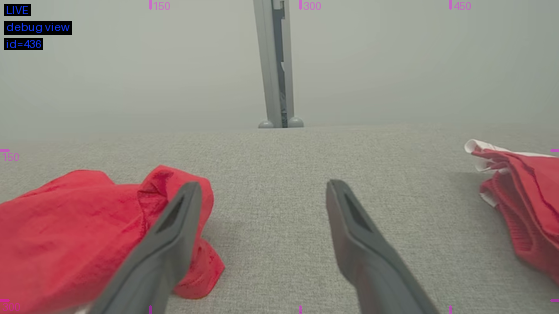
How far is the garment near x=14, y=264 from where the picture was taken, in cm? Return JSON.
{"value_cm": 23.3}
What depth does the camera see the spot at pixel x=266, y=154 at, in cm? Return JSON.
{"value_cm": 39.7}
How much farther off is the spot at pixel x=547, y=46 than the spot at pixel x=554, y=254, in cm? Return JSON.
{"value_cm": 42.6}
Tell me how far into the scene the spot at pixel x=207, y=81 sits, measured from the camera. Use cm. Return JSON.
{"value_cm": 73.6}
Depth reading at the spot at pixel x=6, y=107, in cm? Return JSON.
{"value_cm": 80.8}
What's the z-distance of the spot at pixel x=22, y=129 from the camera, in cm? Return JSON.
{"value_cm": 84.5}
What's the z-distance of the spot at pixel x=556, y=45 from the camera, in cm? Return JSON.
{"value_cm": 63.8}
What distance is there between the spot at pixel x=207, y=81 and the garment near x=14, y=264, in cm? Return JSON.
{"value_cm": 57.1}
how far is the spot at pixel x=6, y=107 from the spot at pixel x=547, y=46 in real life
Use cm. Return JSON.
{"value_cm": 131.5}
